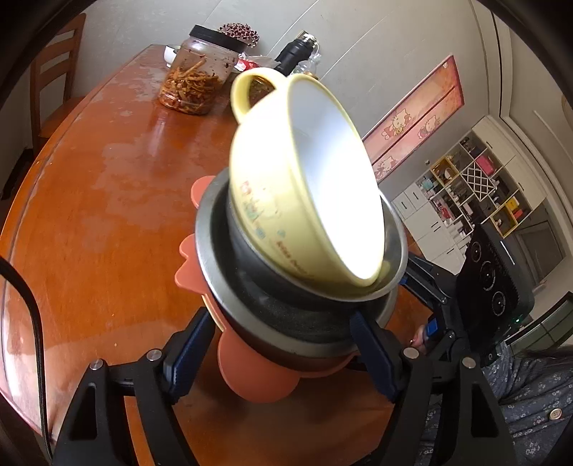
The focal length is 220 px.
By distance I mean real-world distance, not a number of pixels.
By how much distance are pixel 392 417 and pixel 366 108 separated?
1.861 meters

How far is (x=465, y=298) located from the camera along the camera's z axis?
15.1 cm

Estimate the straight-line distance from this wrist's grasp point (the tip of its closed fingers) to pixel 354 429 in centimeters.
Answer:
13.2

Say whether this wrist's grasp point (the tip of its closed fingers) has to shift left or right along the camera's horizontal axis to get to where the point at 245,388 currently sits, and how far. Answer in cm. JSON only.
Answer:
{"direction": "left", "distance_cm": 1.8}

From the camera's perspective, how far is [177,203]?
0.547 feet

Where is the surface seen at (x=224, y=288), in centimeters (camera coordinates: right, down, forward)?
(-2.7, 1.7, 9.4)

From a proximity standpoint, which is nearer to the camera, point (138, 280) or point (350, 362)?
point (138, 280)

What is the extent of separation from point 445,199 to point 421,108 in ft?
5.534

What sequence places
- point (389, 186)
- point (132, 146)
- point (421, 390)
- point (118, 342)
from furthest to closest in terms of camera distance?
1. point (389, 186)
2. point (132, 146)
3. point (118, 342)
4. point (421, 390)

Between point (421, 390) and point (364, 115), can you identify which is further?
point (364, 115)

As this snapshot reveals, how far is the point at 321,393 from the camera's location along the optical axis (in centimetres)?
14.3

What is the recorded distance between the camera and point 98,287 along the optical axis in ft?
0.310

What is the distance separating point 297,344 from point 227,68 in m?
0.350

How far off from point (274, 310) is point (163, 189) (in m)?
0.144

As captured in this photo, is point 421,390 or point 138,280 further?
point 138,280

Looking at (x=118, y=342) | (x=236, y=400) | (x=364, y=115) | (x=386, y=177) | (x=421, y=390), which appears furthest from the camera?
(x=386, y=177)

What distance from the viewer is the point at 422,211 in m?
2.804

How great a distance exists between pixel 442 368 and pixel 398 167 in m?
2.782

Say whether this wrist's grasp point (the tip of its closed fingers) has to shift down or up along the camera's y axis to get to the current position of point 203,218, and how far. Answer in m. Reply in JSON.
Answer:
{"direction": "up", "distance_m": 0.051}

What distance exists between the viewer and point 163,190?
0.544 ft

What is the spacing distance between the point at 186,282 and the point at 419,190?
3.559 metres

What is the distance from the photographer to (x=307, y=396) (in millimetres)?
136

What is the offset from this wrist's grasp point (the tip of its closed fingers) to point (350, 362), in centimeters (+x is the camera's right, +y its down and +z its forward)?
(4.7, 4.5, 0.6)

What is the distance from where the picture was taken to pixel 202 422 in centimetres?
8.9

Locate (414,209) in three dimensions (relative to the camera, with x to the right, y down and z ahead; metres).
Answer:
(1.964, -0.624, 2.883)

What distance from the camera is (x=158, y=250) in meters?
0.135

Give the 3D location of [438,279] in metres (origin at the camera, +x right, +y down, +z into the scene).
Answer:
(0.161, 0.030, 0.188)
